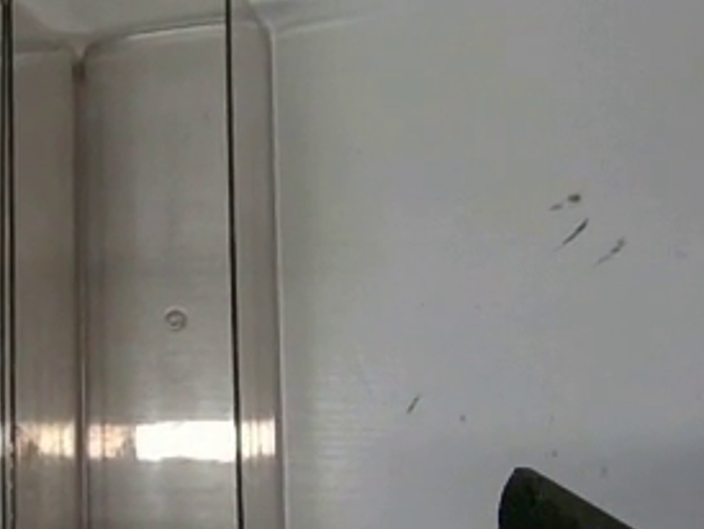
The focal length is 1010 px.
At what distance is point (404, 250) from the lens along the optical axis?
0.368 m

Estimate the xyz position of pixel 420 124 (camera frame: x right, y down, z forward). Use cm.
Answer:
(2.4, -5.0, 37.5)

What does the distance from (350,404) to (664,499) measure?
11.0 cm

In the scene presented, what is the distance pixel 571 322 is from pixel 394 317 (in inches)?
2.39

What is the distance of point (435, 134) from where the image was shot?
14.69 inches

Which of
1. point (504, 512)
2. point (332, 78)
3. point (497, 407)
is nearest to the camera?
point (504, 512)

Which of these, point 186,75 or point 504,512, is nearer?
point 504,512

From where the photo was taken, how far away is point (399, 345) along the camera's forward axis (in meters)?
0.363

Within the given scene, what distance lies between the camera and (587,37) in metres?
0.371

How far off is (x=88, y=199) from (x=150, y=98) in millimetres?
45

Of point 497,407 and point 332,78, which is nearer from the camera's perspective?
point 497,407

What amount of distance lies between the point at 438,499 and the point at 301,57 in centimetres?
17.0

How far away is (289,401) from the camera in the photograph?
14.38 inches

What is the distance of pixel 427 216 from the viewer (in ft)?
1.210

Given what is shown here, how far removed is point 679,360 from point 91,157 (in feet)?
0.746

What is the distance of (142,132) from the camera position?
0.389m

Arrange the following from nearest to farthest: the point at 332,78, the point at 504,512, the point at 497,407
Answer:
the point at 504,512 < the point at 497,407 < the point at 332,78

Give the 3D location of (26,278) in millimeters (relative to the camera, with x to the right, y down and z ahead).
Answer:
(-128, 5, 387)

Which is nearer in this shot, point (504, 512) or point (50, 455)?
point (504, 512)

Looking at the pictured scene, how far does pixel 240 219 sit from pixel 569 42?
132mm

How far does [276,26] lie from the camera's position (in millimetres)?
389

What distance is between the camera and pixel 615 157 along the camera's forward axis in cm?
36.3

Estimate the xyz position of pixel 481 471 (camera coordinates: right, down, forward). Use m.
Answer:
(0.044, 0.072, 0.352)
